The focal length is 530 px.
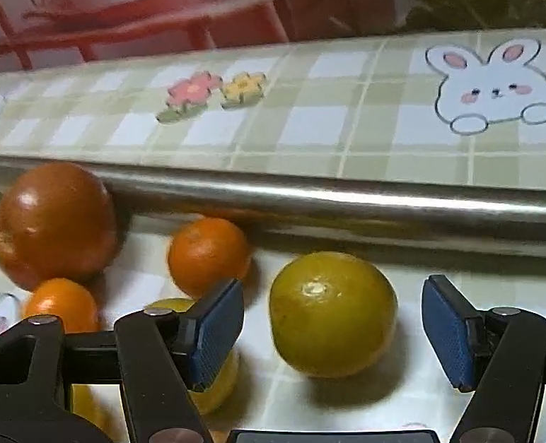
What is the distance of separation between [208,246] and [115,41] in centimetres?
50.7

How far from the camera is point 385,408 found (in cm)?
18.5

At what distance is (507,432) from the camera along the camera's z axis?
0.060m

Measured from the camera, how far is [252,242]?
0.254 meters

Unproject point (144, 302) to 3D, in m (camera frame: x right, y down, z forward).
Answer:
(-0.063, 0.040, 0.253)

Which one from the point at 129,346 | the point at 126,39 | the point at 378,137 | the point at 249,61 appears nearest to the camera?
the point at 129,346

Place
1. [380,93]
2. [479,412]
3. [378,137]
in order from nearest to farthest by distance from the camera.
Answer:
[479,412], [378,137], [380,93]

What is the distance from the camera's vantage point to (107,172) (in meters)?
0.282

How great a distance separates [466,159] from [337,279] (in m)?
0.111

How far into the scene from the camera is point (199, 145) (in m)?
0.318

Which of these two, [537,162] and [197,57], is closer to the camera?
[537,162]

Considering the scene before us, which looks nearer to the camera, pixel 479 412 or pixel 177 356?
pixel 479 412

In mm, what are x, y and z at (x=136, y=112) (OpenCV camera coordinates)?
(-100, -76, 368)

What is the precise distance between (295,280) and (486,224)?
0.076 metres

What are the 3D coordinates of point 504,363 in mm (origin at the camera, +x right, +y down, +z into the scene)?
(36, 24, 77)

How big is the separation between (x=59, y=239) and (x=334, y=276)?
5.36 inches

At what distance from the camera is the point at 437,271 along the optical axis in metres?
0.212

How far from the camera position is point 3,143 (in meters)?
0.404

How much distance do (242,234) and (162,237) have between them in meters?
0.063

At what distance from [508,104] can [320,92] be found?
0.114 meters

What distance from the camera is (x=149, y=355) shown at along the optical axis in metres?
0.087

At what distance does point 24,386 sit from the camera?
2.77 inches

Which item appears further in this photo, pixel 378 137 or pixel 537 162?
pixel 378 137
